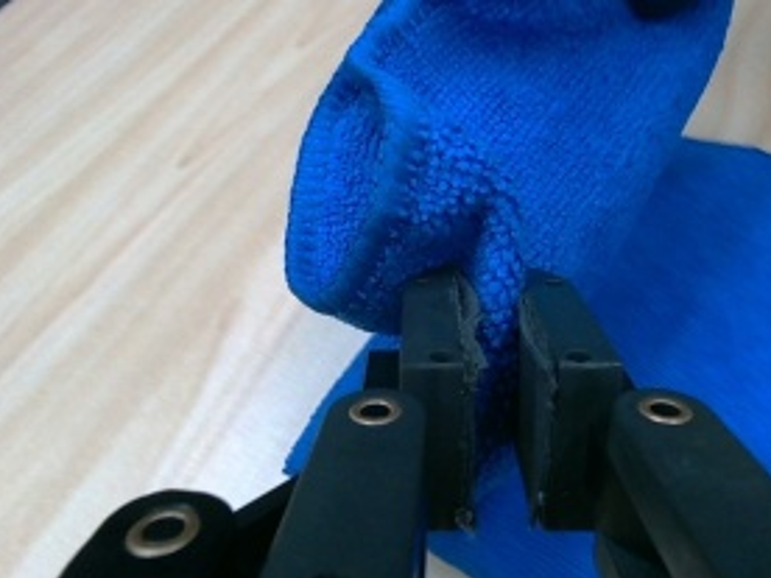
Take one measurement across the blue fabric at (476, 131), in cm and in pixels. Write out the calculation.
Actual size ≈ 6.0 cm
Edges: (344, 65), (636, 211)
Size in pixels = √((636 − 344)² + (211 − 65)²) = 326 px
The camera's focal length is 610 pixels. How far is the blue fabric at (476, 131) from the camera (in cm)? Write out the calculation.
Distance = focal length × actual size ÷ size in pixels = 610 × 6.0 ÷ 326 = 11.2 cm
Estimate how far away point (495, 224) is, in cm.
10.3
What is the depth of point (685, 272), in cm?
17.6
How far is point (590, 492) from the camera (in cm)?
8.2
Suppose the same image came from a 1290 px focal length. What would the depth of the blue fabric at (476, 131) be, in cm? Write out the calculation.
Distance = focal length × actual size ÷ size in pixels = 1290 × 6.0 ÷ 326 = 23.7 cm
